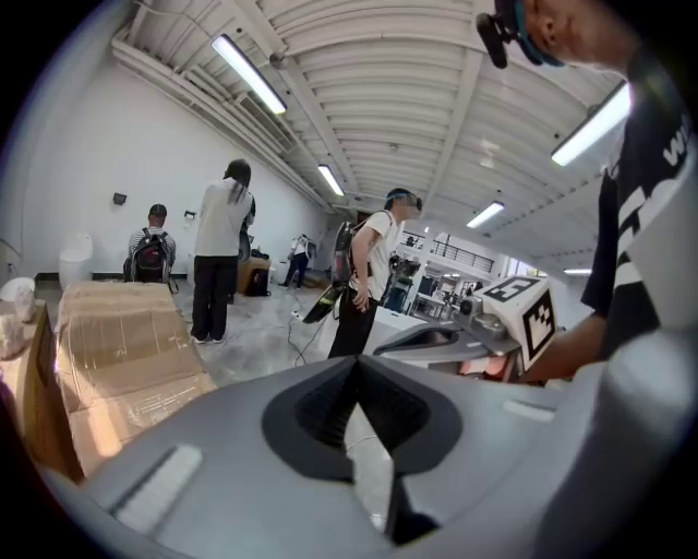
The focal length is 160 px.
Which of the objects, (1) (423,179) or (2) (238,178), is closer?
(2) (238,178)

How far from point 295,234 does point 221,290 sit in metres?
3.151

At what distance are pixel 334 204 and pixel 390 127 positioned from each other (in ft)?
9.069

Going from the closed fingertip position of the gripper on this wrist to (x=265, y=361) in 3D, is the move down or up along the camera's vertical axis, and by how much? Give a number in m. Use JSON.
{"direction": "down", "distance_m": 0.665}

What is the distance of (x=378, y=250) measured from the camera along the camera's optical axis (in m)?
1.037

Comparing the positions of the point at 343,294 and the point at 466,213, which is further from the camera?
the point at 466,213

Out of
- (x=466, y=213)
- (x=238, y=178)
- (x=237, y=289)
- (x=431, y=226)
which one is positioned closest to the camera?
(x=238, y=178)

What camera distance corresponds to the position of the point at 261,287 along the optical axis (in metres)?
2.510

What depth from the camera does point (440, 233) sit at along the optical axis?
3655 mm

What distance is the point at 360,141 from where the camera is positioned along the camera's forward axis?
6.664 ft

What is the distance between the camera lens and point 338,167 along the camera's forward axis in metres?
2.767

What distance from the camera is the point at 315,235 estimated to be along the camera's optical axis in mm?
4891

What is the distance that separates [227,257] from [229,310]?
1011 millimetres

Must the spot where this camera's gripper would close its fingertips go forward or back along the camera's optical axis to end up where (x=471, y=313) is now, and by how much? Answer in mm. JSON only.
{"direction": "forward", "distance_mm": 51}

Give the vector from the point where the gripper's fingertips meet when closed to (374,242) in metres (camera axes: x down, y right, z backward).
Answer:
(-0.274, 0.134, -0.896)

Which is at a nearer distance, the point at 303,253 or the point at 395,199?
the point at 395,199

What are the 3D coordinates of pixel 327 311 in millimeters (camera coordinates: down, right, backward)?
(247, -177, -1185)

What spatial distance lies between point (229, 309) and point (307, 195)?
3304 mm

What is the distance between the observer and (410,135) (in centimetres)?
164.3

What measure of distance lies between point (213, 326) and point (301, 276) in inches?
98.73

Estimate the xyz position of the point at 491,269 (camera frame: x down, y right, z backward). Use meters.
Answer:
(-0.239, 3.680, -3.578)

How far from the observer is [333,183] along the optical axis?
2946 mm

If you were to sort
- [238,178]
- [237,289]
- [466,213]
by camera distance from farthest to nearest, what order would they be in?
1. [466,213]
2. [237,289]
3. [238,178]

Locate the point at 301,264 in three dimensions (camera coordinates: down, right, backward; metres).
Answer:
(-0.292, -1.091, -3.468)

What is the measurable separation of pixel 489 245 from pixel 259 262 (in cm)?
491.5

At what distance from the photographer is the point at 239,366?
1.051 metres

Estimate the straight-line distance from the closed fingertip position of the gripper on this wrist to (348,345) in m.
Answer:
1.086
